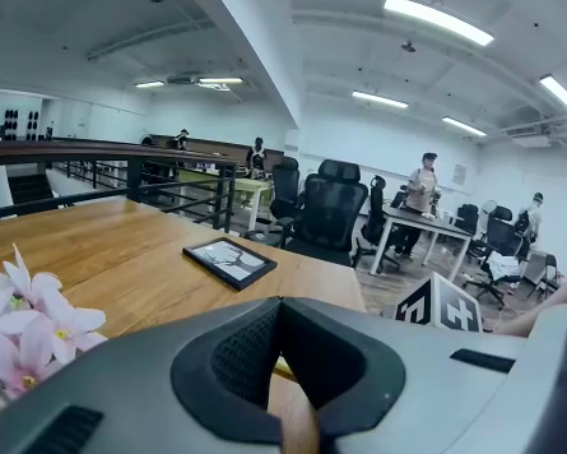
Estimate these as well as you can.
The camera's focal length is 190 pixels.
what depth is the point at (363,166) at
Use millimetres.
Its depth is about 4958 mm.
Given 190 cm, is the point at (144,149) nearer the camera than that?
yes
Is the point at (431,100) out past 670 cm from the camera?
no
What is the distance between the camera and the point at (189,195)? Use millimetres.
It's about 2567 mm away.
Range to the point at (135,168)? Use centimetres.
84.7 cm or so.
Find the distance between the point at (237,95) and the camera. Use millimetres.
Around 4787 mm.
